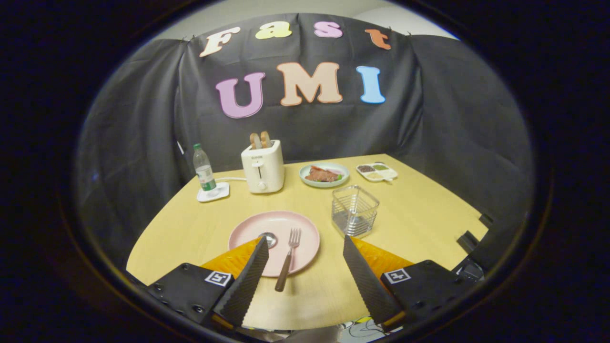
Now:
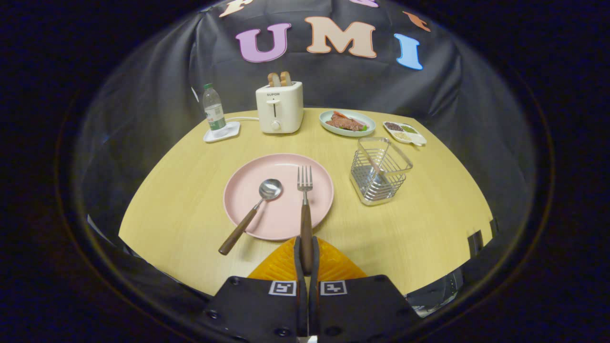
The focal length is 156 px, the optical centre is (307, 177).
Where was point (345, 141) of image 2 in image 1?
[324, 192]
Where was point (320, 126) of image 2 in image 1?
[300, 182]
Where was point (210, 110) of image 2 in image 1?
[201, 171]
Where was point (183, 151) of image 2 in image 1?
[180, 208]
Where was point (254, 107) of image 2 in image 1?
[240, 168]
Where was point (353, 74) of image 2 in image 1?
[323, 125]
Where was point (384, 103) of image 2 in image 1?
[356, 145]
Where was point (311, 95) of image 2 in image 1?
[289, 150]
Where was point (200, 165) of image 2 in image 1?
[199, 222]
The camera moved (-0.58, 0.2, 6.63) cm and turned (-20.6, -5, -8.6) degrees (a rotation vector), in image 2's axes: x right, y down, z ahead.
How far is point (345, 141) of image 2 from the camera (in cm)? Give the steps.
Same point in image 1: (324, 192)
Lens distortion: too large to triangulate
Depth by eye ≈ 45.4 cm
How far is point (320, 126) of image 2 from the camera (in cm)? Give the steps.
Same point in image 1: (300, 182)
Lens distortion: too large to triangulate
Depth by eye ≈ 52.9 cm
